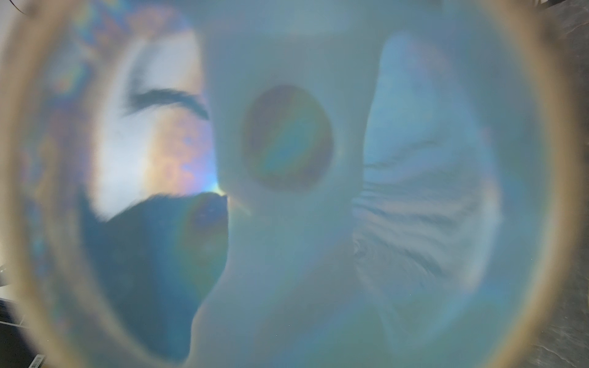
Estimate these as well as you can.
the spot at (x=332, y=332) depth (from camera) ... 7.2 centimetres
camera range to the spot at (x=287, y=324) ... 7.2 centimetres
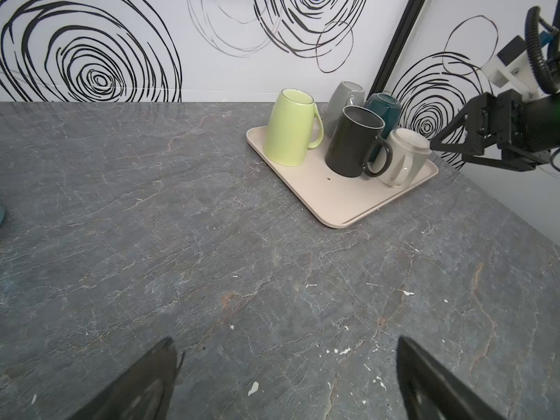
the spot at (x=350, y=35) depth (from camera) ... 64.6 centimetres
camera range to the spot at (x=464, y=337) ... 28.0 centimetres
